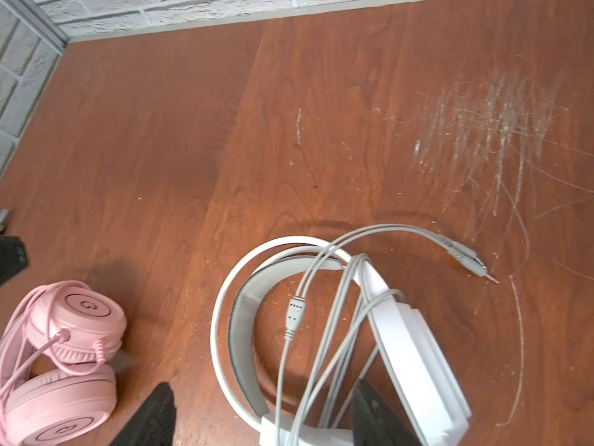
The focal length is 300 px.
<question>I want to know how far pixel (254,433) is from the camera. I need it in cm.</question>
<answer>29.0</answer>
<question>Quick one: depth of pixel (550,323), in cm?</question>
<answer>26.9</answer>
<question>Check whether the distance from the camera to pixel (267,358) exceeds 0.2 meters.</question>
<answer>Yep.</answer>
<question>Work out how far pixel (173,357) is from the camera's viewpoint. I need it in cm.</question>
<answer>33.3</answer>
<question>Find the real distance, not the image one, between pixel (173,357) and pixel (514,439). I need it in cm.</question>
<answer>32.5</answer>
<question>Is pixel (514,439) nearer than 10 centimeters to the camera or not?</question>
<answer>Nope.</answer>
